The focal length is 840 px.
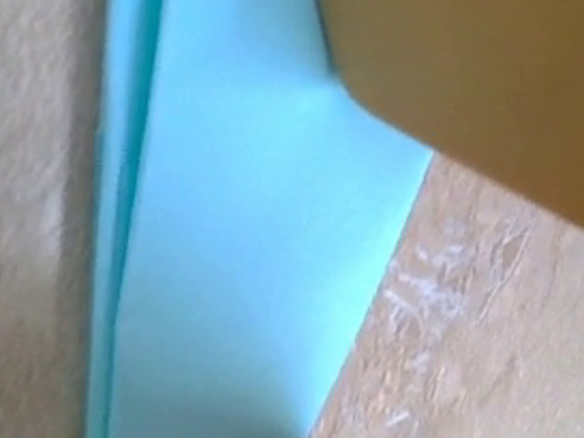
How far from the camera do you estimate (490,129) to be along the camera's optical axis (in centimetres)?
6.7

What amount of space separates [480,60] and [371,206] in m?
0.03

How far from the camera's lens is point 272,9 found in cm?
7.6

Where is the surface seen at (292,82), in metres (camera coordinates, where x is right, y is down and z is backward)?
(0.000, -0.013, -0.079)

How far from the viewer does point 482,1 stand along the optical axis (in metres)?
0.06

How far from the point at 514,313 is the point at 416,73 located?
0.184 feet

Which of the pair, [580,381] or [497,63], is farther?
[580,381]

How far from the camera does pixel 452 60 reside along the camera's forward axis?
0.220ft

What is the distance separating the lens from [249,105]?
7.7 centimetres

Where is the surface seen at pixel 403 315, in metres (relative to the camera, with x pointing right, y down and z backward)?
(0.013, 0.012, -0.101)

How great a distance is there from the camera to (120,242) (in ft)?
0.24

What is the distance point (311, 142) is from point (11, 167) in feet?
0.10

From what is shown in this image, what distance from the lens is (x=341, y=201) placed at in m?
0.09

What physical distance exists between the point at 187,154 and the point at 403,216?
3.0 cm

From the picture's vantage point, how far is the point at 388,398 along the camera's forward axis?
10.3cm

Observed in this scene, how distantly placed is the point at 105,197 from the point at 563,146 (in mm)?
37

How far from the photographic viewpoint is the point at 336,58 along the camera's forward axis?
0.264ft

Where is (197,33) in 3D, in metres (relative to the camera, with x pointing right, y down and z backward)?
(-0.008, -0.016, -0.072)
